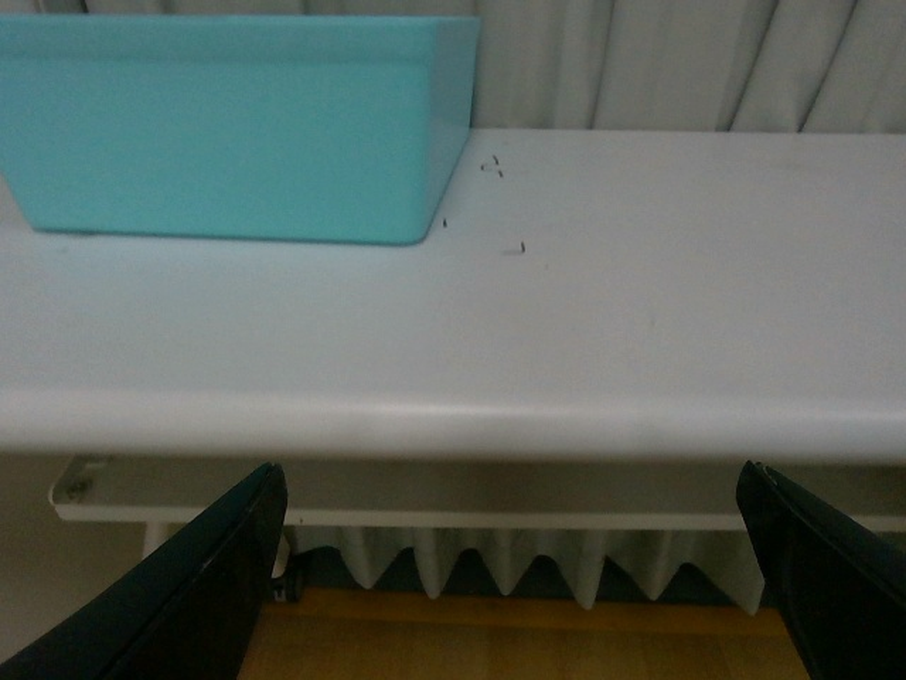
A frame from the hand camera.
What lateral and vertical jog brings the TCP onto the line toward the turquoise plastic bin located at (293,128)?
Answer:
3.7 inches left; 0.8 inches up
The turquoise plastic bin — how far ahead of the fingertips along the approach axis?
Answer:
9.6 inches
